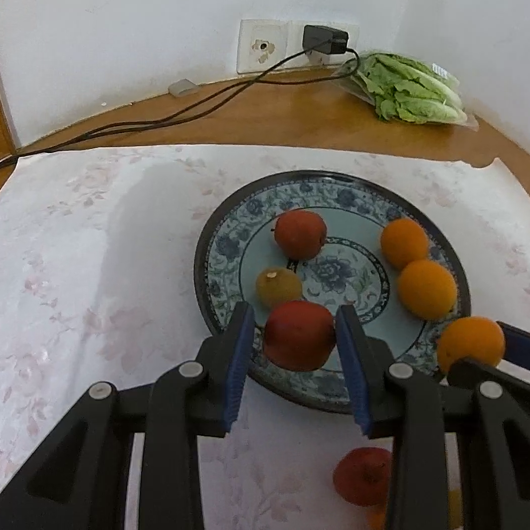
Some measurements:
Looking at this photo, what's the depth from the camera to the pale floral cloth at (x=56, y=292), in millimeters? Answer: About 149 millimeters from the camera.
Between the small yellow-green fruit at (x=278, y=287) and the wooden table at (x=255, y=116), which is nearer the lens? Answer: The small yellow-green fruit is closer to the camera.
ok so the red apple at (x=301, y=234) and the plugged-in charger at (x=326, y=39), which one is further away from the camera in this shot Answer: I'd go with the plugged-in charger.
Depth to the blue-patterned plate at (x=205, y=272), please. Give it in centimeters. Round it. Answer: Roughly 16 centimeters.
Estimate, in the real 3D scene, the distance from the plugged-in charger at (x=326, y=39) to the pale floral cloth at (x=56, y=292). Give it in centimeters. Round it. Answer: I get 47 centimeters.
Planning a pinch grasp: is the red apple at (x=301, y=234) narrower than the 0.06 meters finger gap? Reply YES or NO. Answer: YES
